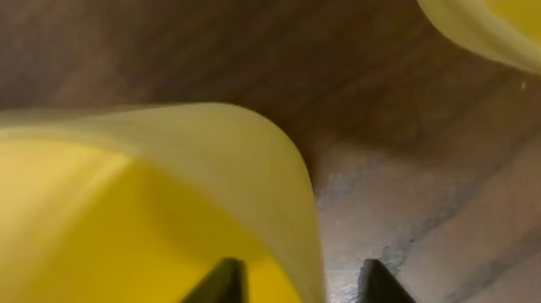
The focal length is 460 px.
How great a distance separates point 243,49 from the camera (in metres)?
0.143

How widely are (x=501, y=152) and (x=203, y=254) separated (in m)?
0.098

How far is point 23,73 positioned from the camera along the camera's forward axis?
162mm

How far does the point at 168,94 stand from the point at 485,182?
10.4 centimetres

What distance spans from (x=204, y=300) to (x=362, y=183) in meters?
0.076

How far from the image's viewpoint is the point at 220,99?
14.8 centimetres

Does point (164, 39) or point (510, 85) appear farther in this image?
point (164, 39)

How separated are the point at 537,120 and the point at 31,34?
0.546ft

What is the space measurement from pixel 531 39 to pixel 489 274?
7.2cm

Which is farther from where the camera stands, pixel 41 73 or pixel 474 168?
pixel 41 73

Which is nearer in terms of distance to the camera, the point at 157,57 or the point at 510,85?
the point at 510,85

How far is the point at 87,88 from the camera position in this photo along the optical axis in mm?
157

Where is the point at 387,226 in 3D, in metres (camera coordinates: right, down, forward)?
(0.037, 0.024, 0.142)

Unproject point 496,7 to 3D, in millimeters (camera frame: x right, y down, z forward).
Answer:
(65, -42, 125)

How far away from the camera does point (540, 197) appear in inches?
5.14

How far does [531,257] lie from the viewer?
0.133 m

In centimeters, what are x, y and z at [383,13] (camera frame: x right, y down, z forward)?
(3.4, -4.2, 13.3)

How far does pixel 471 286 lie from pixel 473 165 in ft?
0.126

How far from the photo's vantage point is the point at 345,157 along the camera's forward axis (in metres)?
0.141

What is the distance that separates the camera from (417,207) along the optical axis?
0.139 m

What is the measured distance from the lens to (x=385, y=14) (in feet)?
0.435
